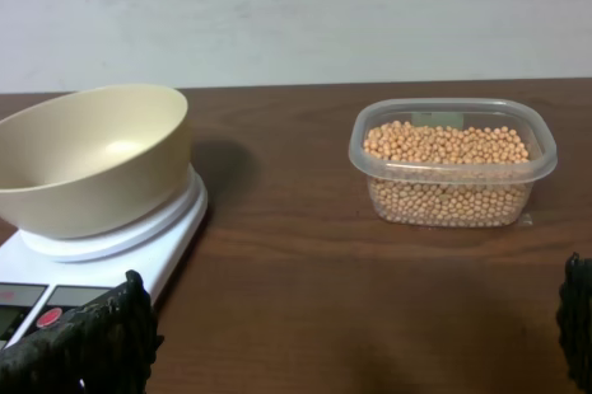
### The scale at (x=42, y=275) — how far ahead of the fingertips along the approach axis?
~7 inches

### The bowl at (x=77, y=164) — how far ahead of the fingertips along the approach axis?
~11 inches

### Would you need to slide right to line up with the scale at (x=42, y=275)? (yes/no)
no

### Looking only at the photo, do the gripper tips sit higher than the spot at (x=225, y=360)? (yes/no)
yes

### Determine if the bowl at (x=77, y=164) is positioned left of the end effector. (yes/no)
yes

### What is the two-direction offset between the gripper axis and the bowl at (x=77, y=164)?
10 inches to the left, then 4 inches down

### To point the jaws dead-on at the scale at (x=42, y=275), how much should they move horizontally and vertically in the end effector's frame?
9 inches to the left, then 5 inches down

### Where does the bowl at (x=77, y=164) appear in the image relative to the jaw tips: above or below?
above

